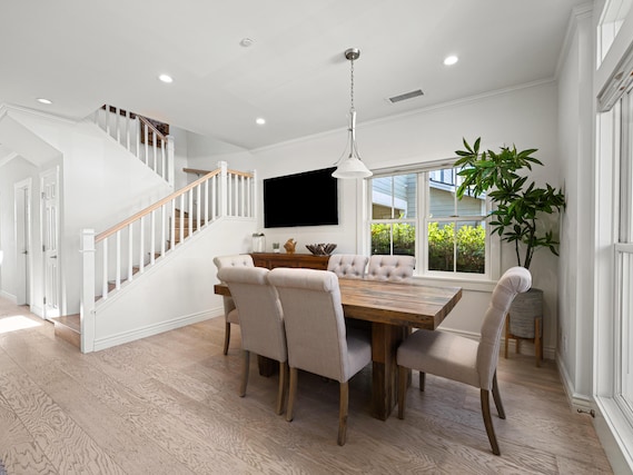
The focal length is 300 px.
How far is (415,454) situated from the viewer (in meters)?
1.65

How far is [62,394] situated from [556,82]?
17.0 ft

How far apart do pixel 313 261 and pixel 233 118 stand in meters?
2.20

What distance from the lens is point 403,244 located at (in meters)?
3.96

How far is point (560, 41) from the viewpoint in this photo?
2374 mm

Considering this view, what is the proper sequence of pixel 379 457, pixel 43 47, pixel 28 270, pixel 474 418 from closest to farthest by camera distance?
1. pixel 379 457
2. pixel 474 418
3. pixel 43 47
4. pixel 28 270

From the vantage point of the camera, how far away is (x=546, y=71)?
9.21 feet

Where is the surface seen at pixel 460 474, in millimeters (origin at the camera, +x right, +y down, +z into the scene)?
(733, 1207, 1503)

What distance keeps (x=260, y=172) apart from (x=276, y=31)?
10.4 feet

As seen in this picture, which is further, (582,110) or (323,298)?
(582,110)

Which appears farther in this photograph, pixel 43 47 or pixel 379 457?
pixel 43 47

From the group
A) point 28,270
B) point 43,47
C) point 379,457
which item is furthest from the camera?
point 28,270

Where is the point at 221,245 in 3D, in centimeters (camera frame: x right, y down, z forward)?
(-146, 12, 462)

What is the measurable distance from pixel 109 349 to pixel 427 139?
4369 millimetres

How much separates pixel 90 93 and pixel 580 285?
4774 millimetres

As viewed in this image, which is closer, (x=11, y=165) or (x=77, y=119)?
(x=77, y=119)

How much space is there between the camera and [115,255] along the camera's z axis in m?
4.35

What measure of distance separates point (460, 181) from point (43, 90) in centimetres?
468

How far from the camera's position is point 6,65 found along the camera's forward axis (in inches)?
105

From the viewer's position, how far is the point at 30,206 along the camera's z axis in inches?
191

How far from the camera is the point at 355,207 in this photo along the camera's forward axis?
426 centimetres

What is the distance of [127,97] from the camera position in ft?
10.8

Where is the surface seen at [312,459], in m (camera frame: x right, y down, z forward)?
(-0.02, 1.22, 1.62)
